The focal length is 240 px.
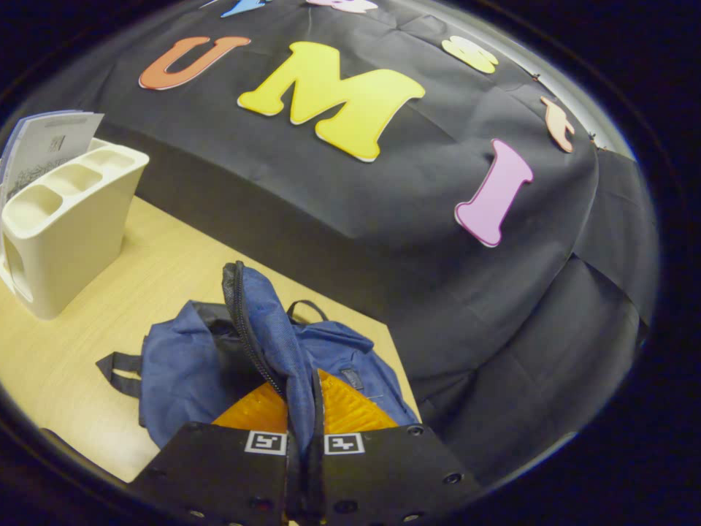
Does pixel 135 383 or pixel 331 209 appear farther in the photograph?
pixel 331 209

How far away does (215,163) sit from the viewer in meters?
0.437

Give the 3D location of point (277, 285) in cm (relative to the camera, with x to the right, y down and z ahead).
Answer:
(-16.5, 5.6, 53.0)

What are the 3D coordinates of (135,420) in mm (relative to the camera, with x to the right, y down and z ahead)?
(-196, 170, 105)

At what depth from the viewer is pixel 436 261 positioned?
22.33 inches

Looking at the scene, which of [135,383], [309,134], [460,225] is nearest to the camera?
[135,383]

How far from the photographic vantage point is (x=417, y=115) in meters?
0.452

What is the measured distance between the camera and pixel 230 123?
0.416 metres

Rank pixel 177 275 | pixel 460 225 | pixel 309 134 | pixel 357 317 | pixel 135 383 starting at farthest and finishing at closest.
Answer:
pixel 357 317 > pixel 460 225 > pixel 309 134 > pixel 177 275 > pixel 135 383

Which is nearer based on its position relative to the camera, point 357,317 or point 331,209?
point 331,209

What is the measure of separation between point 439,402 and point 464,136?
91.5 centimetres

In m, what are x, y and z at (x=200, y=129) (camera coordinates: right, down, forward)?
(-0.324, -0.376, 0.403)

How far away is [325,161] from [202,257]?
0.346m

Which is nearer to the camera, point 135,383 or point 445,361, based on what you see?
point 135,383

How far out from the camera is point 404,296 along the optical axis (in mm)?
617

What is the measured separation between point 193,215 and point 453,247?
62.9 cm

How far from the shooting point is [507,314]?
0.614 m

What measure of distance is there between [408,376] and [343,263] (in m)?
0.486

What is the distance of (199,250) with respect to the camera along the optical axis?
1.430ft

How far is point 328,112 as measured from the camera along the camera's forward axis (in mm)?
439

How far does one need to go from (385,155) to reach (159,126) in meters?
0.568

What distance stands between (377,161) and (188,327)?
1.613ft

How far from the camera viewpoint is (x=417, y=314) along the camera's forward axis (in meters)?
0.638
